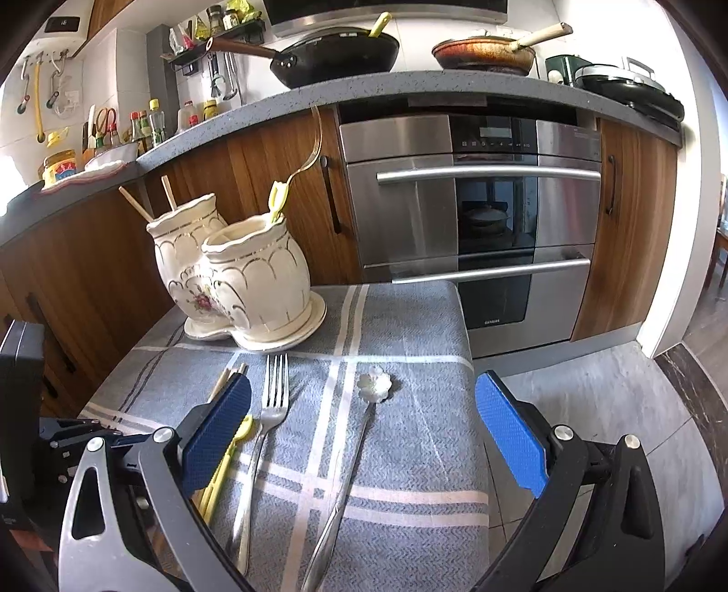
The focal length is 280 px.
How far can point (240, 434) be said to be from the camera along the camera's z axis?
0.18 meters

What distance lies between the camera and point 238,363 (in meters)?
0.26

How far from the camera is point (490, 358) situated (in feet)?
2.35

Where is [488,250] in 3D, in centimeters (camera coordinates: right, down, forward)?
(27.4, -10.3, 55.0)

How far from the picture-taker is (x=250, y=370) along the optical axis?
24.6cm

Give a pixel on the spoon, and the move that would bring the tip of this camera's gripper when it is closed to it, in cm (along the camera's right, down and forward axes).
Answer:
[375,386], offset (1.0, 2.9, 7.2)

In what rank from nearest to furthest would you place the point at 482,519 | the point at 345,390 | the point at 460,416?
the point at 482,519 → the point at 460,416 → the point at 345,390

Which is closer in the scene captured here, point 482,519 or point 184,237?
point 482,519

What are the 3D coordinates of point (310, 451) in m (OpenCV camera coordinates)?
(-0.033, 0.102, 0.167)

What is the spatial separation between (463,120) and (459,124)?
0.01m

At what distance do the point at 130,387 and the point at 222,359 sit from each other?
0.449 feet

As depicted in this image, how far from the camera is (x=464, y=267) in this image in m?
0.58

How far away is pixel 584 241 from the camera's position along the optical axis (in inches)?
19.99

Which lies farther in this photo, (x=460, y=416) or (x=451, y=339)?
(x=451, y=339)

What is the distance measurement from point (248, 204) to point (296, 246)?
1.134 ft

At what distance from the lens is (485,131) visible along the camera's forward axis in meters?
0.42

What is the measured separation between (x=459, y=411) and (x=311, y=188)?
456 millimetres

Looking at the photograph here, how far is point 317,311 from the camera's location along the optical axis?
268mm
